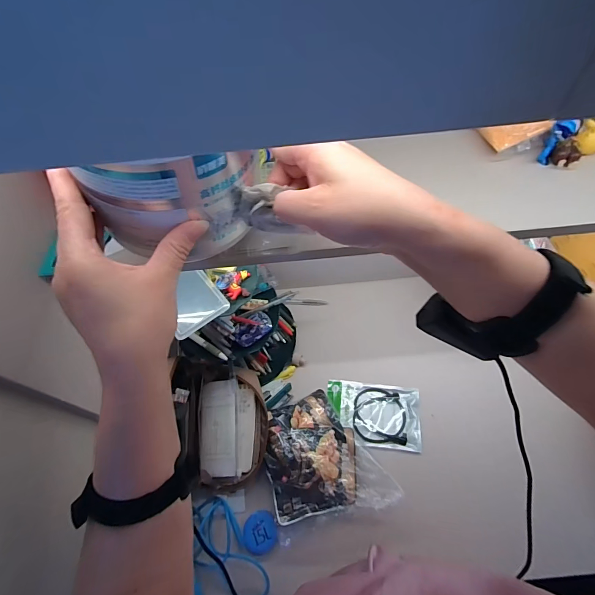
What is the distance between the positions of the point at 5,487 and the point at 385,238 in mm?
390

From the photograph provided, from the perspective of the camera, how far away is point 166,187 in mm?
215

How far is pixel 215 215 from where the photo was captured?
25.5 centimetres

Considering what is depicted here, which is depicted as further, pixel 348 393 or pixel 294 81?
pixel 348 393

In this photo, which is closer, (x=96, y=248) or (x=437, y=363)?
(x=96, y=248)

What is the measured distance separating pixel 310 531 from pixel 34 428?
1.375 ft

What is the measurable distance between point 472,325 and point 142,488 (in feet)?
0.872

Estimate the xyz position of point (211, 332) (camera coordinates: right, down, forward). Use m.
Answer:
(-0.150, 0.061, 0.597)

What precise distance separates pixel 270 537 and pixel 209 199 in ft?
1.784

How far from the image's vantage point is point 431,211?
0.209 meters

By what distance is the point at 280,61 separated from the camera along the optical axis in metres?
0.565

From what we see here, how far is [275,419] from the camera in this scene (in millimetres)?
623

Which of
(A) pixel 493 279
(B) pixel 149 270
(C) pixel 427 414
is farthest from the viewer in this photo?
(C) pixel 427 414

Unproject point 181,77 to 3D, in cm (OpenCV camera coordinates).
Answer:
(-17.2, -32.7, 51.0)

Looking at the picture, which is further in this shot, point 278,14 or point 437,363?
point 437,363

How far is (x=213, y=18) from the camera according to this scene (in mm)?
507

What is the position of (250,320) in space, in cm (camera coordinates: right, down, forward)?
(-8.2, 4.0, 60.3)

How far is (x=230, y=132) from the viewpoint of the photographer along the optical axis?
577 millimetres

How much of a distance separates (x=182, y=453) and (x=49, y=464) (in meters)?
0.166

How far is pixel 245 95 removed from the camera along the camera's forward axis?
1.866 ft

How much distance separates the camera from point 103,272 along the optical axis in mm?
216

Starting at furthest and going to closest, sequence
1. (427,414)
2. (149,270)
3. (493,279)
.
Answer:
1. (427,414)
2. (149,270)
3. (493,279)

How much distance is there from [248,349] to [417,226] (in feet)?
1.424
